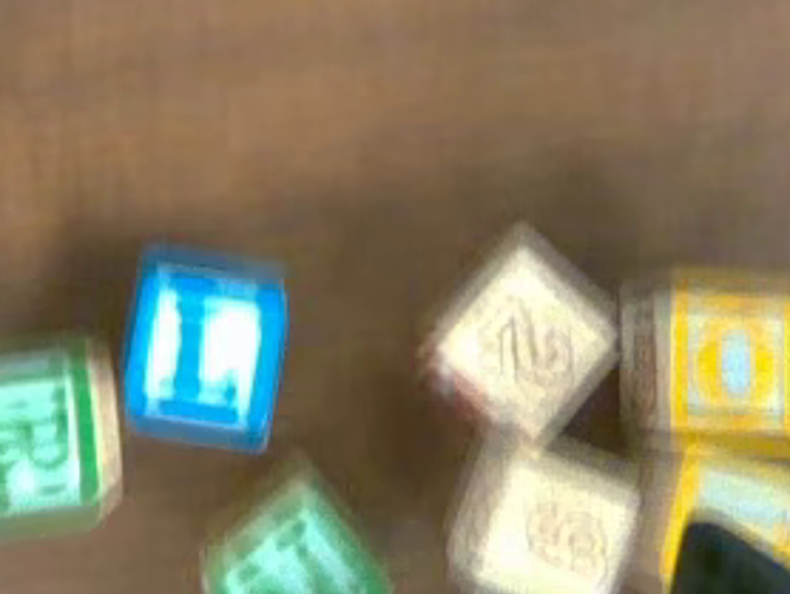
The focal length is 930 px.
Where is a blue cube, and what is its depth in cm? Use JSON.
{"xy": [200, 342], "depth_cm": 19.9}
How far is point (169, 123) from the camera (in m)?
0.238
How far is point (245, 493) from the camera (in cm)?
22.5
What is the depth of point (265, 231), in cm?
23.5
